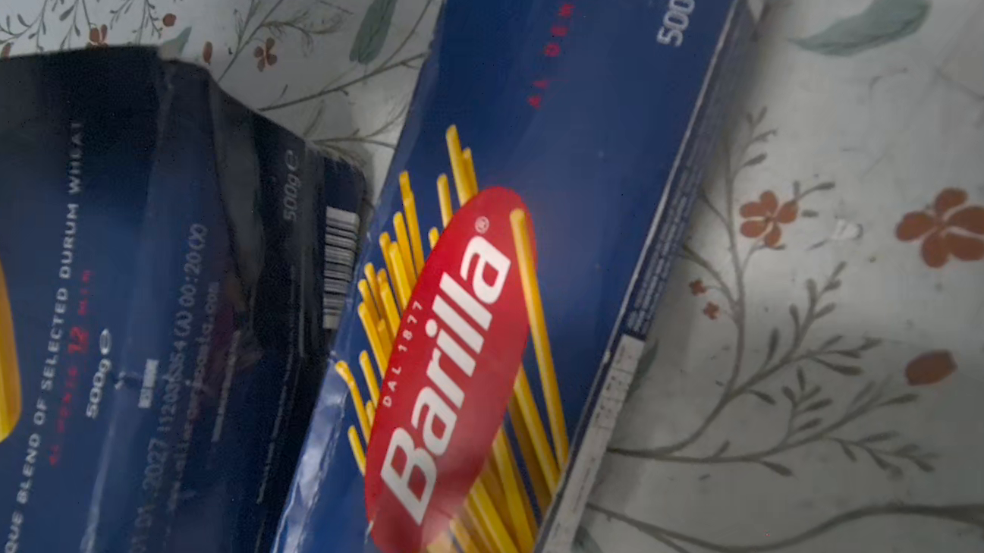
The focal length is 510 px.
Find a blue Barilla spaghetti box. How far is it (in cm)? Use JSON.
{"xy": [605, 5], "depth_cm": 10.8}
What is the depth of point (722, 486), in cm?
12.7
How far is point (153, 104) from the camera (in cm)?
11.1
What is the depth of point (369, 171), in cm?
17.6
